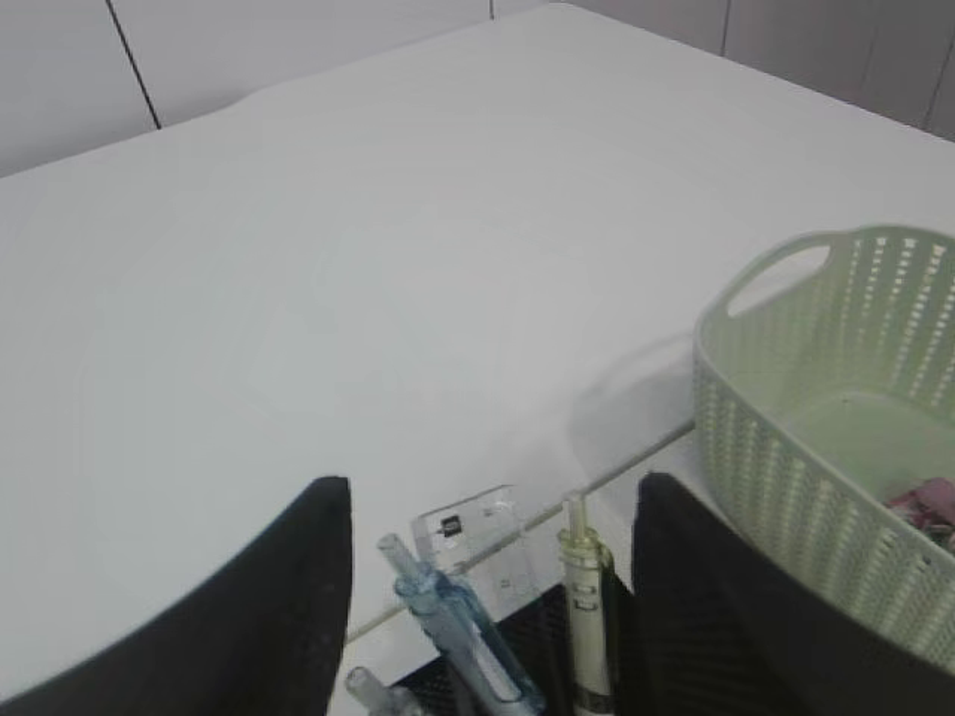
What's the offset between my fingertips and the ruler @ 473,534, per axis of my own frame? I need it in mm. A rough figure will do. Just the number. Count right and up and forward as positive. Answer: [-4, -43, +57]
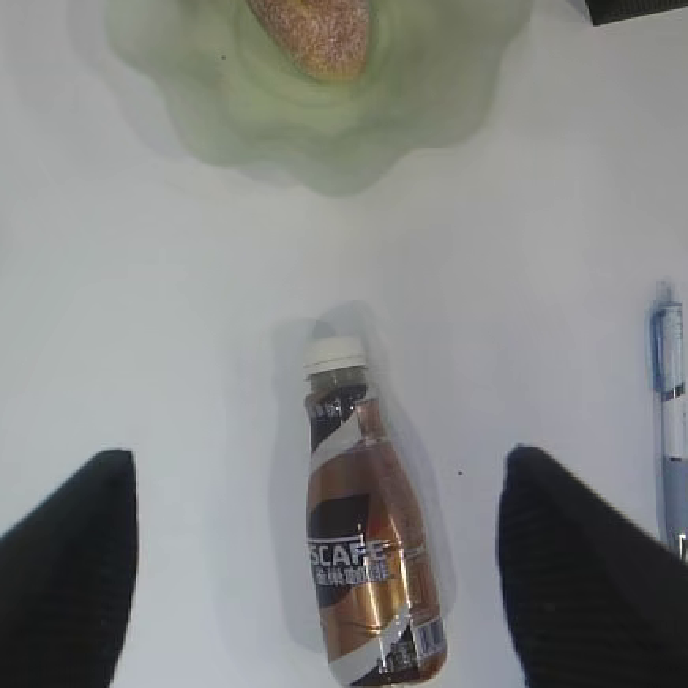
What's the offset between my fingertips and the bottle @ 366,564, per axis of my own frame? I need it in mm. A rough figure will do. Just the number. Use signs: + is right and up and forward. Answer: [+26, -169, +190]
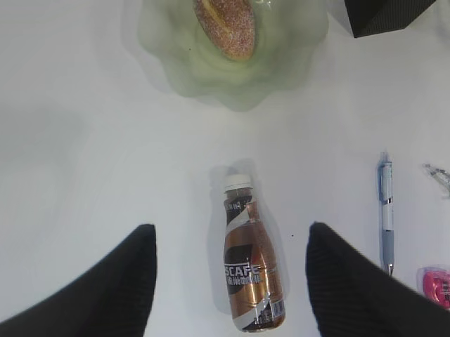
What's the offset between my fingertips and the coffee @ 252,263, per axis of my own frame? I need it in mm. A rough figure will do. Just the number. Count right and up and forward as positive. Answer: [+25, -161, +196]
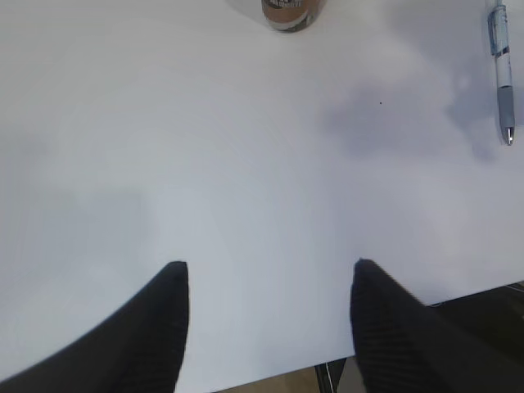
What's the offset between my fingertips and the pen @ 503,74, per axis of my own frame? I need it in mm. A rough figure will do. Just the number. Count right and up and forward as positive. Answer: [+222, +32, +295]
